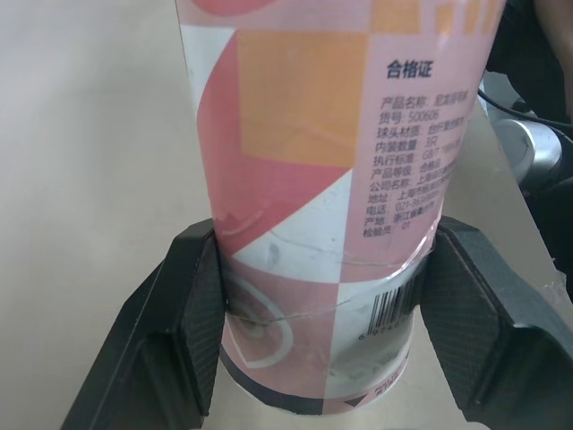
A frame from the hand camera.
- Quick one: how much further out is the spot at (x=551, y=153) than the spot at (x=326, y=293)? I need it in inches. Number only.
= 10.0
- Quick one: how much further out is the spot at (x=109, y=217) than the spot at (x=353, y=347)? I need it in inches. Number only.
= 3.1
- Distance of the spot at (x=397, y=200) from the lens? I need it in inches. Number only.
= 2.4
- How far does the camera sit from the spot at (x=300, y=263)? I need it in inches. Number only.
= 2.6
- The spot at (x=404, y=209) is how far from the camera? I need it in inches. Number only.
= 2.4
